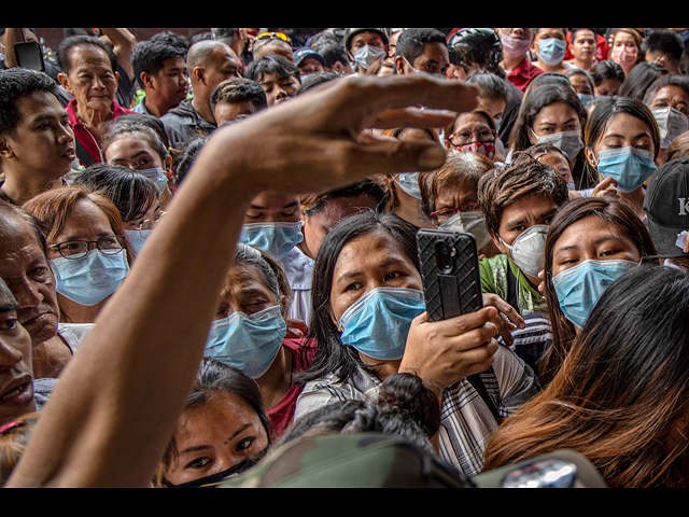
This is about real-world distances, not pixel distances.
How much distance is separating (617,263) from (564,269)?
21 centimetres

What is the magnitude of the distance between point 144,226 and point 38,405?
1795 mm

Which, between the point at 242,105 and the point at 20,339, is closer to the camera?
the point at 20,339

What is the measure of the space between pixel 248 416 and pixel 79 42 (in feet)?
13.7

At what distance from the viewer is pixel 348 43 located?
7570 mm

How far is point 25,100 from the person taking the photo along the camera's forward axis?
348 centimetres

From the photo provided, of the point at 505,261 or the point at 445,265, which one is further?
the point at 505,261

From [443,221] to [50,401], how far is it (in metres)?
3.12

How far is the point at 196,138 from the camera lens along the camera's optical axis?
14.3ft

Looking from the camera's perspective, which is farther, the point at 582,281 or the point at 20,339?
the point at 582,281

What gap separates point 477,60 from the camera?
646cm

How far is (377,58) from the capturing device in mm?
7336

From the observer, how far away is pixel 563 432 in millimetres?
1706

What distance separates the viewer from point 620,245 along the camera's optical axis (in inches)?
99.2

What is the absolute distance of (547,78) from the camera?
217 inches

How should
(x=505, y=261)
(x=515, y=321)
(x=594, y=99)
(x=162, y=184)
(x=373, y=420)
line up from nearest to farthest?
(x=373, y=420), (x=515, y=321), (x=505, y=261), (x=162, y=184), (x=594, y=99)

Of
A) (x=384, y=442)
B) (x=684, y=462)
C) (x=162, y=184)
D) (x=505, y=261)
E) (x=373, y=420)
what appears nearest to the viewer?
(x=384, y=442)

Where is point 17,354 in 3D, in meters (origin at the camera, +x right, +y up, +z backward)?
(-0.91, -0.27, -1.70)

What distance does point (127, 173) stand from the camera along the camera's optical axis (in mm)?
3406

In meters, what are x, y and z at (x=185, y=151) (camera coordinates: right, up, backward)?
(-1.02, 0.69, -3.93)

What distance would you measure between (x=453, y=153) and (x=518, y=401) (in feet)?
7.15

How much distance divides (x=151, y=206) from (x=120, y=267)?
680mm

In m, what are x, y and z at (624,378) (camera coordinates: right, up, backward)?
(0.77, -0.33, -1.67)
